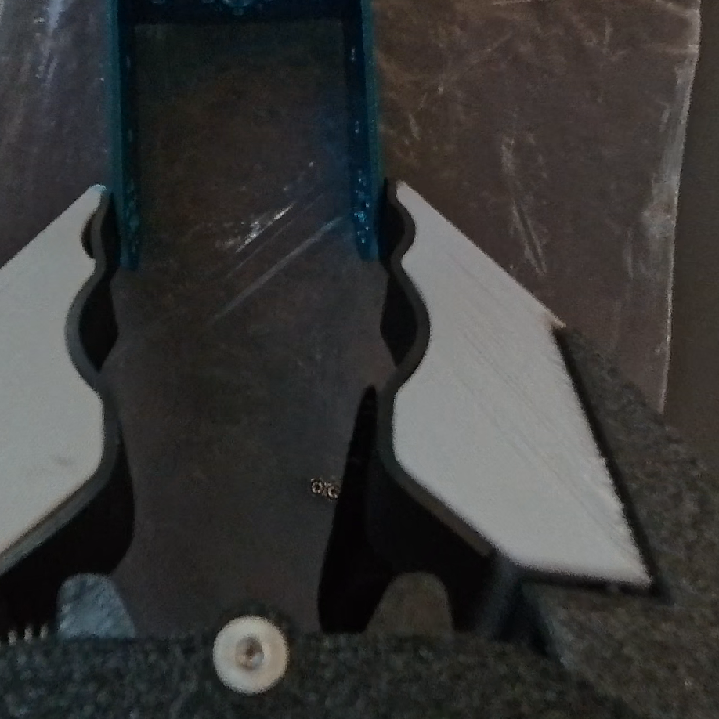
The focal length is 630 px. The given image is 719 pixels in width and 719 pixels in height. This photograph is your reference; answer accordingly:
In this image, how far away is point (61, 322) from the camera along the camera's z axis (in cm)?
8.6

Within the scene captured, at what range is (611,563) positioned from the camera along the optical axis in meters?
0.071

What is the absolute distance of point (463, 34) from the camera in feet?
0.513

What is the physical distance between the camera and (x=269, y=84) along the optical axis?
14.8 centimetres

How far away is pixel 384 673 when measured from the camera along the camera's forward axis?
56mm

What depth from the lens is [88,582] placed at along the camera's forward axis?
61mm

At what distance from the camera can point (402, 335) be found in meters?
0.107
